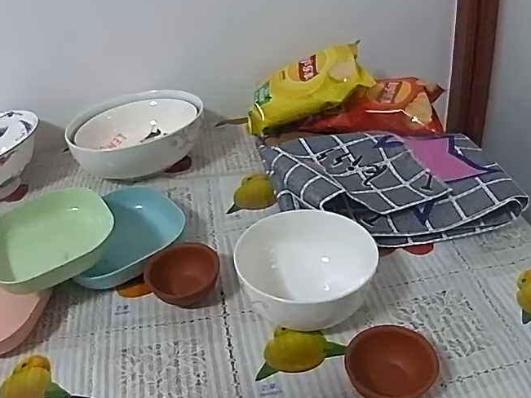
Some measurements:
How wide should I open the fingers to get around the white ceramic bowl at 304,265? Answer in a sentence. It's about 117 mm across.
